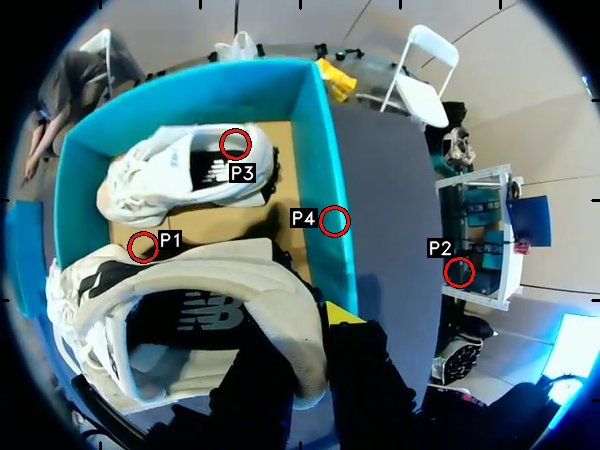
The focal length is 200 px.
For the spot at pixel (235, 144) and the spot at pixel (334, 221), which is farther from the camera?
That would be the spot at pixel (235, 144).

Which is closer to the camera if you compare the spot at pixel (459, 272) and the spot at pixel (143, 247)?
The spot at pixel (143, 247) is closer.

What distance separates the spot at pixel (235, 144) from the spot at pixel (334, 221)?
Somewhere around 6.2 in.

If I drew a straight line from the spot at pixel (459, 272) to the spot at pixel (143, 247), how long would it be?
58.8 in

